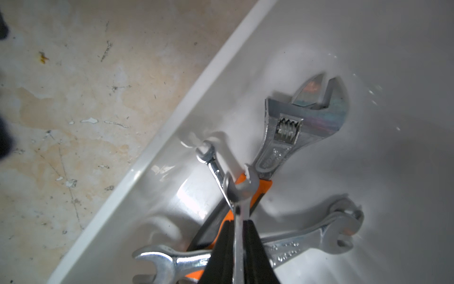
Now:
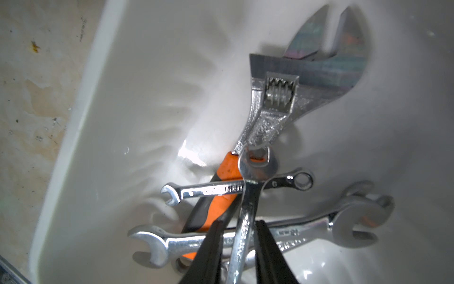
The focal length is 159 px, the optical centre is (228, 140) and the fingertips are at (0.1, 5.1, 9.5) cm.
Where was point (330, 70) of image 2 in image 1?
[323, 117]
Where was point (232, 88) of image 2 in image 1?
[247, 121]
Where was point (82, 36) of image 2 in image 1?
[104, 57]
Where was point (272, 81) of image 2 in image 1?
[283, 120]
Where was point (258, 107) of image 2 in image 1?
[270, 137]
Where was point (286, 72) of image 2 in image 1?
[294, 114]
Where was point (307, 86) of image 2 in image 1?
[307, 126]
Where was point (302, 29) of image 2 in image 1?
[305, 86]
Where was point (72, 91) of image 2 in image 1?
[79, 106]
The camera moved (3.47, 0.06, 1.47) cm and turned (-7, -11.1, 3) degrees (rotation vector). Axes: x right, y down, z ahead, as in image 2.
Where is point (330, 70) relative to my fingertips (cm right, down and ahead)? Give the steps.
In image 1: (323, 117)
Lens distortion: small
With the camera's turn undone = (323, 117) rotated by (7, 11.1, -3) degrees = (373, 84)
Disparity in x = 373 − 330 = 43 px
Pixels from centre = 373 − 228 = 145 px
Depth = (focal length × move right − pixels from centre × move ahead) ÷ disparity = (159 × 3.47 − 145 × 1.47) ÷ 43 = (551.73 − 213.15) ÷ 43 = 338.58 ÷ 43 = 7.9 cm
Right of the camera ≈ 5.0 cm
Down from the camera ≈ -3.2 cm
From the fingertips = (right, down, depth) − fingertips = (5.0, -3.2, 7.9) − (0.1, 5.1, 9.5) = (4.9, -8.3, -1.6) cm
Between the fingers? no
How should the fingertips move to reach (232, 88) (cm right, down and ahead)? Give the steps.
In image 1: (247, 121)
Lens distortion: small
With the camera's turn undone = (247, 121) rotated by (7, 11.1, -3) degrees = (279, 98)
Disparity in x = 279 − 232 = 47 px
Pixels from centre = 279 − 228 = 51 px
Depth = (focal length × move right − pixels from centre × move ahead) ÷ disparity = (159 × 3.47 − 51 × 1.47) ÷ 47 = (551.73 − 74.97) ÷ 47 = 476.76 ÷ 47 = 10.1 cm
Right of the camera ≈ 0.2 cm
Down from the camera ≈ -3.0 cm
From the fingertips = (right, down, depth) − fingertips = (0.2, -3.0, 10.1) − (0.1, 5.1, 9.5) = (0.1, -8.1, 0.6) cm
Between the fingers? no
